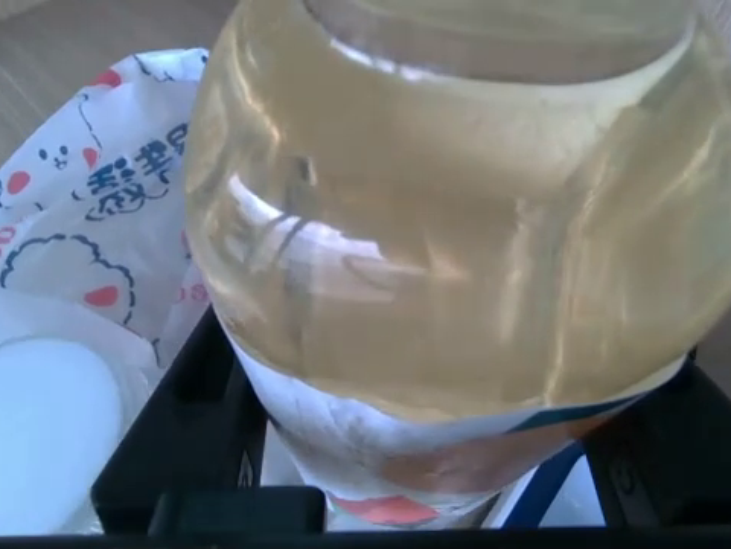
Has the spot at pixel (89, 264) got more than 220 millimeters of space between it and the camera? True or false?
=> True.
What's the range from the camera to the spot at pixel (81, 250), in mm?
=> 298 millimeters.
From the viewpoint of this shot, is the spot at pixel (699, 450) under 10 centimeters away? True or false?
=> True.
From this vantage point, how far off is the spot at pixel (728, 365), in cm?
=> 30.4 centimeters.
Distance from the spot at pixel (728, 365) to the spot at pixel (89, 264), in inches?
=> 15.5 inches.
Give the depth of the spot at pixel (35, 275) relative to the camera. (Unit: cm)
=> 28.5 centimeters.
